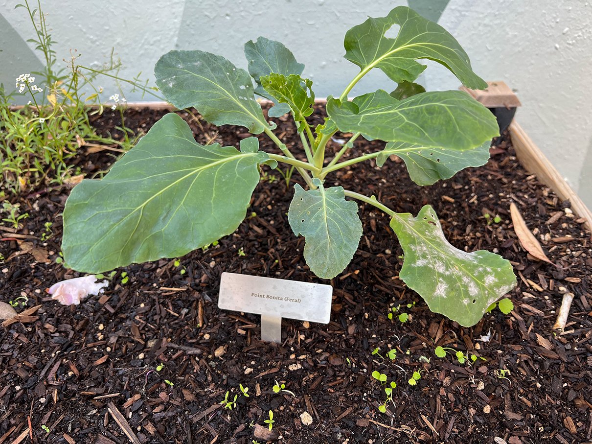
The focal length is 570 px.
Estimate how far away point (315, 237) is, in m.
0.42
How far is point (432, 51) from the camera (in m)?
0.46
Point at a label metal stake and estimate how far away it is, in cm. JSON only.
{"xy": [275, 300], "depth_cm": 46.3}
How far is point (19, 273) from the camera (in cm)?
53.8
